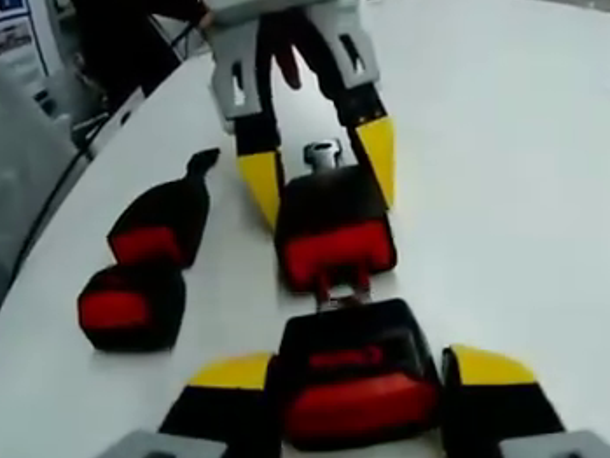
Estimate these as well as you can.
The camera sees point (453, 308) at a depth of 0.14 meters.
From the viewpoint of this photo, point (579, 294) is 0.13 meters away.
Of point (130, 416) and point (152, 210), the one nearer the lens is point (130, 416).
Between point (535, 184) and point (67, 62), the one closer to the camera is point (535, 184).
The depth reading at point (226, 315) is 0.17 meters.
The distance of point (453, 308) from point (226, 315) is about 0.10 meters.
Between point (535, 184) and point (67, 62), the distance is 2.63 meters.
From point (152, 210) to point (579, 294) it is 0.22 meters.
